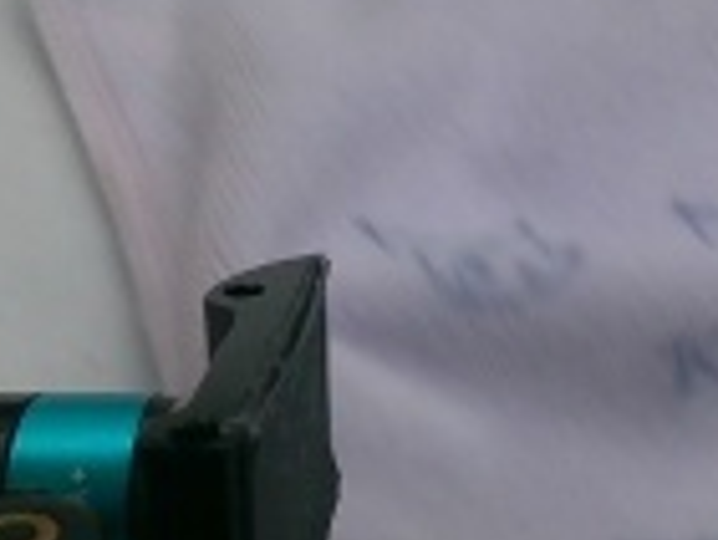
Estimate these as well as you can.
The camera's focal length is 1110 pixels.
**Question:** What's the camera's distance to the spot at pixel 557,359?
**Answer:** Roughly 5.4 in from the viewpoint.

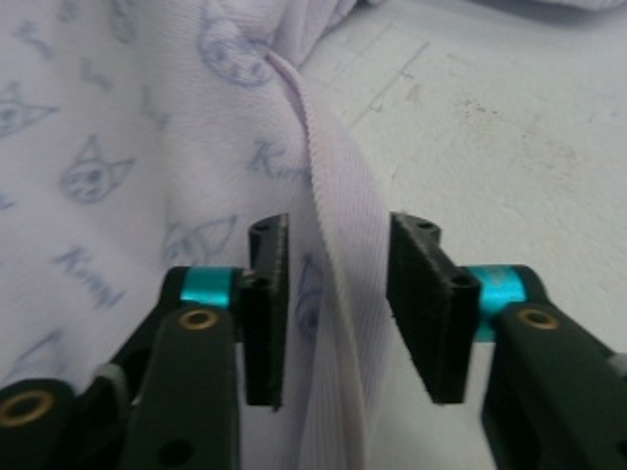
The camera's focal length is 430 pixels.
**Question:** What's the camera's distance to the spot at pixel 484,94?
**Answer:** Roughly 6.6 in from the viewpoint.

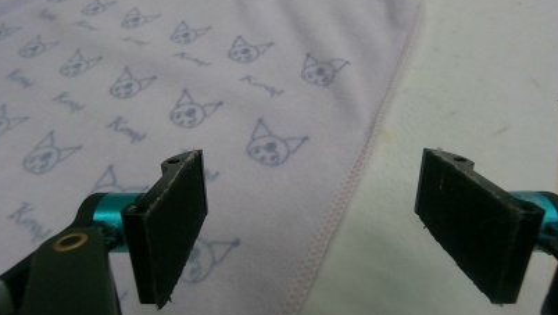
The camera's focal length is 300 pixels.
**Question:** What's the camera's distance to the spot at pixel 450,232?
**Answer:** Roughly 3.2 in from the viewpoint.

